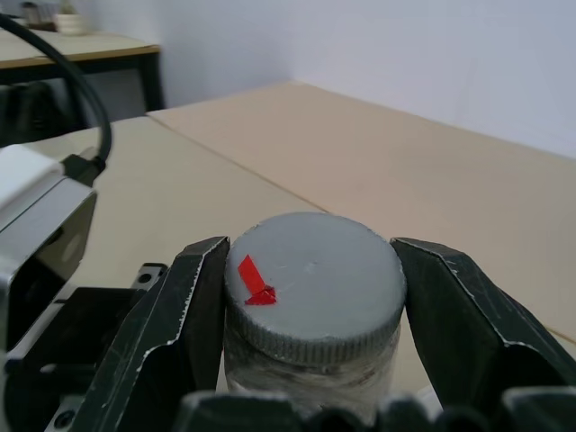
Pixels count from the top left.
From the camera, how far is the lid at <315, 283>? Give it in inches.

Looking through the camera, the lid at <315, 283> is about 3.3 in away.

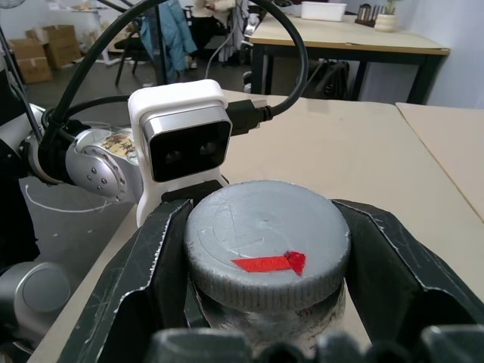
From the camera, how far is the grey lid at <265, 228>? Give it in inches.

Looking through the camera, the grey lid at <265, 228> is about 3.2 in away.

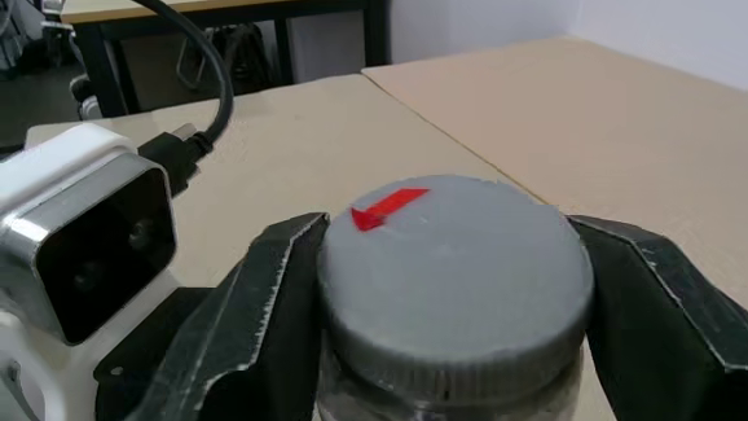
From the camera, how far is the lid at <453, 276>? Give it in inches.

Looking through the camera, the lid at <453, 276> is about 3.2 in away.

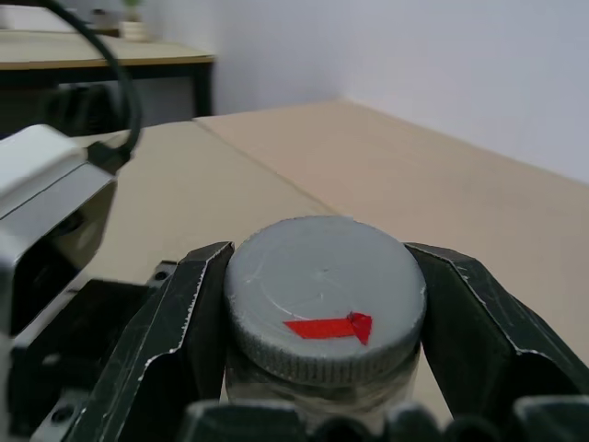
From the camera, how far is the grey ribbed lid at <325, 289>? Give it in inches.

Looking through the camera, the grey ribbed lid at <325, 289> is about 3.1 in away.

